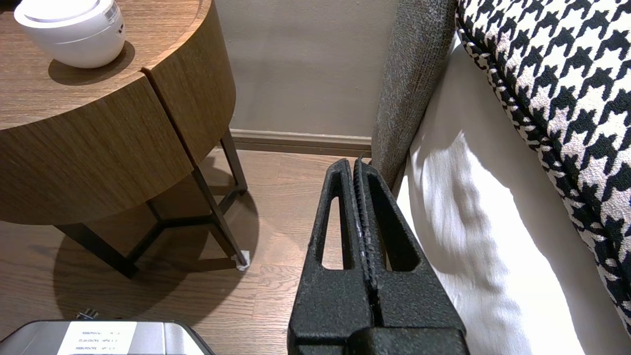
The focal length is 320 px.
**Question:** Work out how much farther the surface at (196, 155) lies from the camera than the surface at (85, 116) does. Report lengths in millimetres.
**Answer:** 129 millimetres behind.

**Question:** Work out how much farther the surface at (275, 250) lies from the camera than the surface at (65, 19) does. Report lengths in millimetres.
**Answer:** 516 millimetres behind.

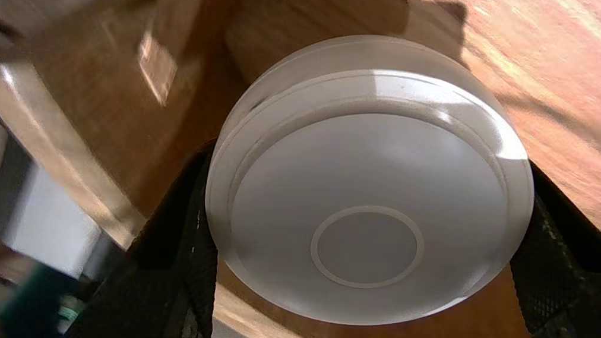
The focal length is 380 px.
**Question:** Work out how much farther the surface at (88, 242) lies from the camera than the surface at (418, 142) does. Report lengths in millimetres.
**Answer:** 222 millimetres behind.

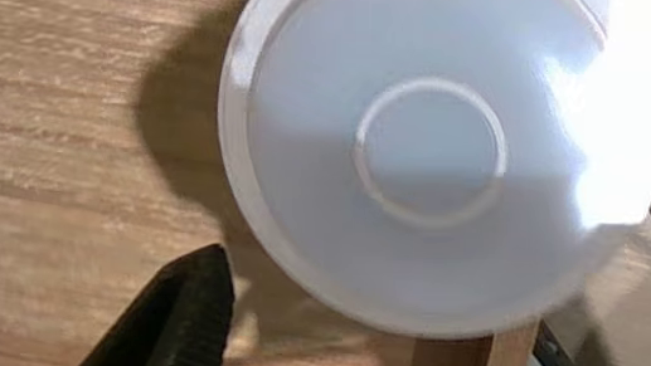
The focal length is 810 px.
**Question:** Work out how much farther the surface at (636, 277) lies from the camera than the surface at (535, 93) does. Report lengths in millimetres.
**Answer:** 670 millimetres behind.

